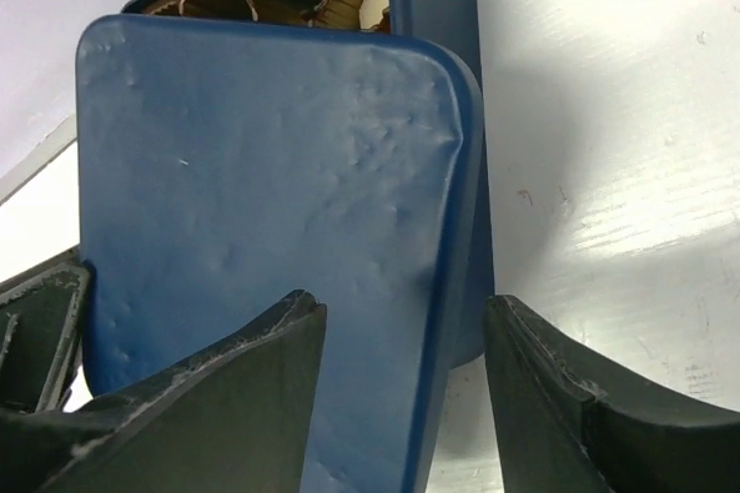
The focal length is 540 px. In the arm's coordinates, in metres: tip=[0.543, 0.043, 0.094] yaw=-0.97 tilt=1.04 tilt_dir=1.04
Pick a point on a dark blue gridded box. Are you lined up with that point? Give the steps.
Dark blue gridded box: at (281, 139)
Going straight down, the gripper lands at: (436, 296)
Offset right in the picture ≈ -0.055 m
Offset up in the picture ≈ 0.052 m
Picture right, in the arm's axes = (cos(yaw), sin(yaw)) = (cos(-0.97), sin(-0.97)) = (0.565, -0.825)
Picture up, in the arm's axes = (-sin(yaw), cos(yaw)) = (0.825, 0.565)
Move = offset right · picture right + offset up · picture up = -0.055 · (0.565, -0.825) + 0.052 · (0.825, 0.565) = (0.012, 0.075) m
New position = tip + move = (0.543, 0.043) + (0.012, 0.075) = (0.555, 0.118) m
Length of the move = √(0.012² + 0.075²) = 0.076 m
Lined up (within 0.02 m)? 0.076 ≥ 0.02, so no
